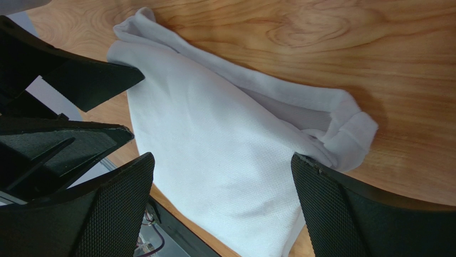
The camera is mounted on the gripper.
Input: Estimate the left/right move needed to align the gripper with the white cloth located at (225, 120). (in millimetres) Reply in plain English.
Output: I'd say 1 mm to the right.
